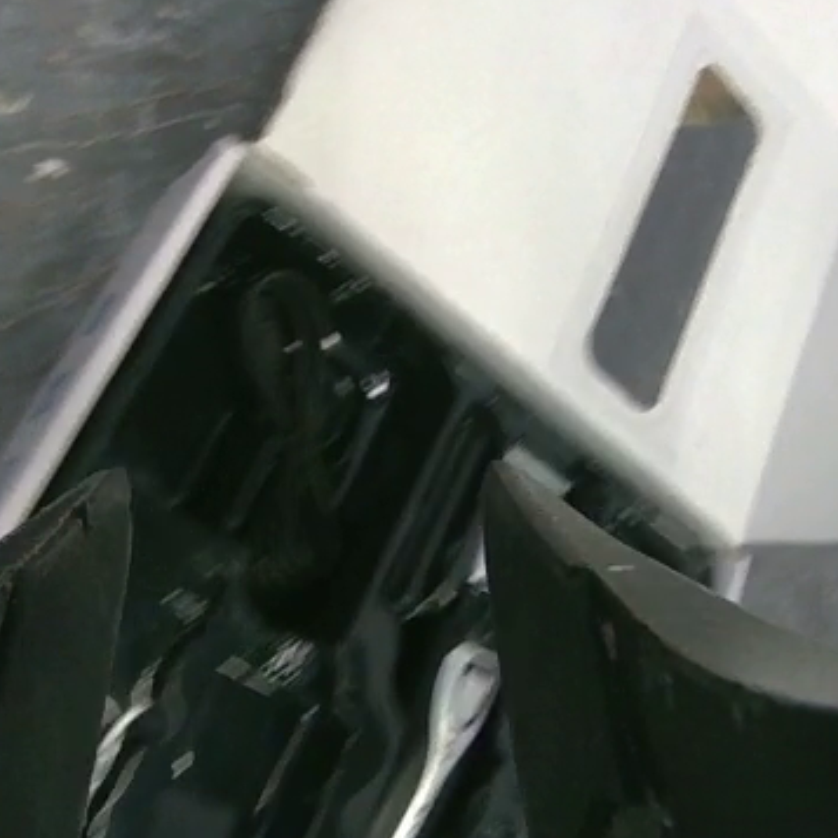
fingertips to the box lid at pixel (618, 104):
0.268 m.
